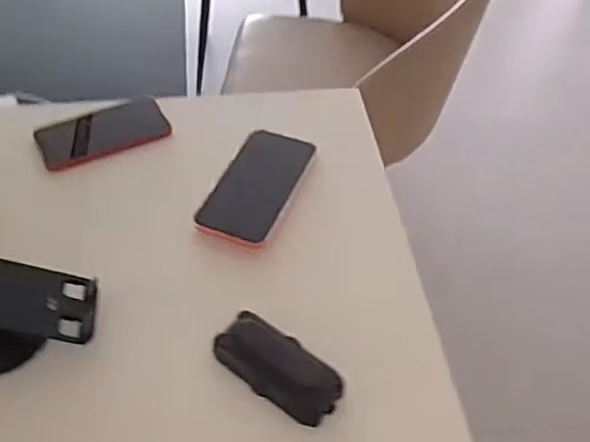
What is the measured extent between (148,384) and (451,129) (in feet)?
7.175

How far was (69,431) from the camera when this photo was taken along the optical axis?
1.924ft

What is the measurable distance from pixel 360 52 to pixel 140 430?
1.359 meters

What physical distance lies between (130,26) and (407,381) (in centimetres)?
150.6

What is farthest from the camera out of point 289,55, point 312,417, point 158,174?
point 289,55

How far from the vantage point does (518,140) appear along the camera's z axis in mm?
2731

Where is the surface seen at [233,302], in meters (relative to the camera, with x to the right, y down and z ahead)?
(-0.061, 0.080, 0.656)

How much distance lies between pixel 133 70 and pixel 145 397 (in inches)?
59.51

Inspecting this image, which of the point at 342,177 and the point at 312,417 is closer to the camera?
the point at 312,417

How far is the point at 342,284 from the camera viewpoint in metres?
0.710

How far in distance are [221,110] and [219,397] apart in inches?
13.13

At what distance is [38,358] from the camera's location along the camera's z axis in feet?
1.883

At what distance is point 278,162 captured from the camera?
712 millimetres

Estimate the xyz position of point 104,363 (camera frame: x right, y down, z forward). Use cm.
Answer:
(-17.5, 13.1, 59.8)

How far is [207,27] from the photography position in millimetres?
2525

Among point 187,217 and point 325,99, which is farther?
point 325,99

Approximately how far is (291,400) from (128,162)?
0.340 meters

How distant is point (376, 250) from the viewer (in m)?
0.718

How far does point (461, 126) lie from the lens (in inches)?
102.38

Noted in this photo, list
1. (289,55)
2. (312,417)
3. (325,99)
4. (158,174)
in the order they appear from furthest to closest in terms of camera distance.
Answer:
(289,55) → (325,99) → (158,174) → (312,417)

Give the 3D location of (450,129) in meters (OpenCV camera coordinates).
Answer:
(0.590, -0.351, 2.614)

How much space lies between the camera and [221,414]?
2.123ft

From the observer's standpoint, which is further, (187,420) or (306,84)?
(306,84)
